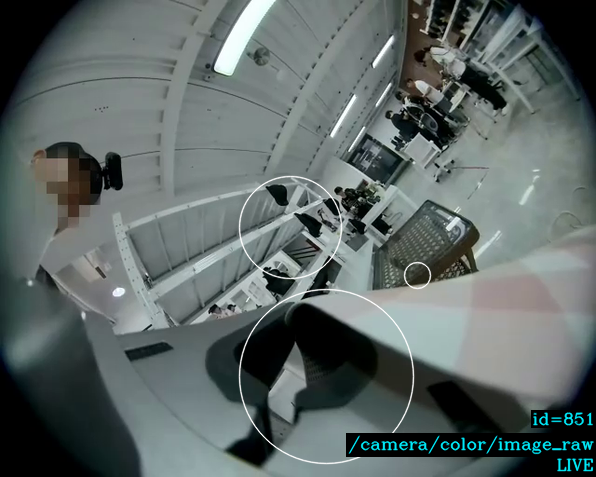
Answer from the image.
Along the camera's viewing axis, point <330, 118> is 2.2 m out.
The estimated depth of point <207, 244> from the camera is 1.1 m.
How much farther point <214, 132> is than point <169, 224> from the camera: 0.6 m.
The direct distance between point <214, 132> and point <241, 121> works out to 0.4 m.
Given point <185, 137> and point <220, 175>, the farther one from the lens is point <220, 175>.
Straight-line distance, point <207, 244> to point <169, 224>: 0.4 m.
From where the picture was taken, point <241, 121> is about 1.4 m away.
